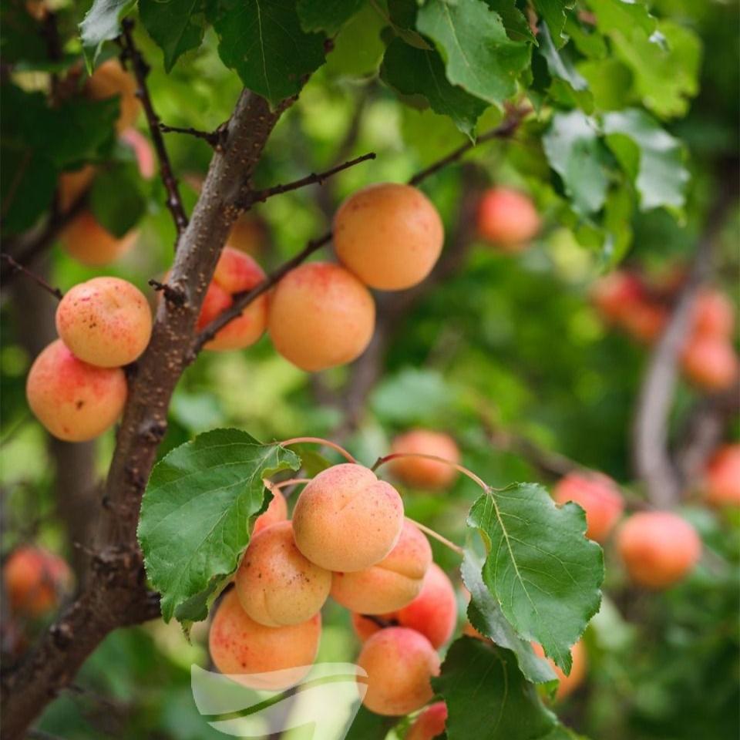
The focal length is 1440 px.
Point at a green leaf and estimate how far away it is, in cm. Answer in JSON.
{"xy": [204, 516], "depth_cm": 52.9}
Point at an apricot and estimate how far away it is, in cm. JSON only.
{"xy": [347, 519], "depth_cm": 53.1}
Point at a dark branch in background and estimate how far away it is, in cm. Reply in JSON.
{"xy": [153, 125], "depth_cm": 60.2}
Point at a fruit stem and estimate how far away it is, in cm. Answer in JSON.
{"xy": [319, 442], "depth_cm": 59.4}
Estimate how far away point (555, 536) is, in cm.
54.4
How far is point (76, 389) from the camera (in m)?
0.58
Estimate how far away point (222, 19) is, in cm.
53.7
